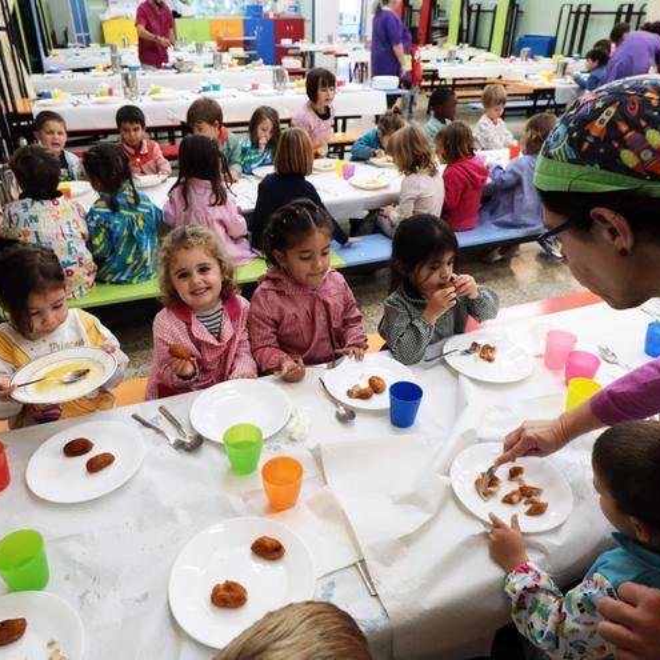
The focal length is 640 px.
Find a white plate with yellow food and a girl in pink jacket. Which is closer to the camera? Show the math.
White plate with yellow food: pixel (58, 374), depth ≈ 140.2 cm
Girl in pink jacket: pixel (302, 298), depth ≈ 176.6 cm
Comparison: 140.2 < 176.6
Answer: white plate with yellow food
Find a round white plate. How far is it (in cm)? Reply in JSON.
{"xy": [242, 570], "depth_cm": 103.4}
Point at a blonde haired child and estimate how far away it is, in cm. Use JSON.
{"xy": [198, 318], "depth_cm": 168.7}
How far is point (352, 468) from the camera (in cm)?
120.8
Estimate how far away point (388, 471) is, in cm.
120.6
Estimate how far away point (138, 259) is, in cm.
256.7
